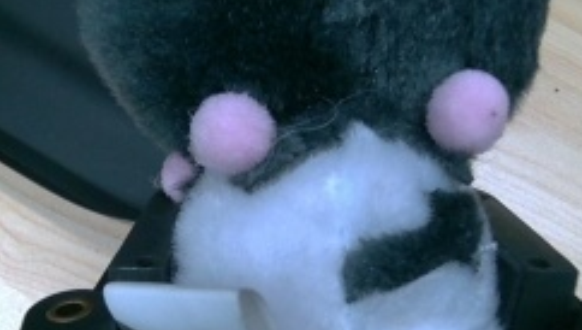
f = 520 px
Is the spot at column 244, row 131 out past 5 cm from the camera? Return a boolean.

True

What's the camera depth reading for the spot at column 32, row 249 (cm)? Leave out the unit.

22.8

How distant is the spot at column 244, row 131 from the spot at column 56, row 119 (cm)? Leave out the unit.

19.9

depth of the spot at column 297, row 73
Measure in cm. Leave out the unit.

6.9

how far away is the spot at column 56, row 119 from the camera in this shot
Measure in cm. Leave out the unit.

23.9

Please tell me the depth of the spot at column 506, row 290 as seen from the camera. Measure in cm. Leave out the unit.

8.0

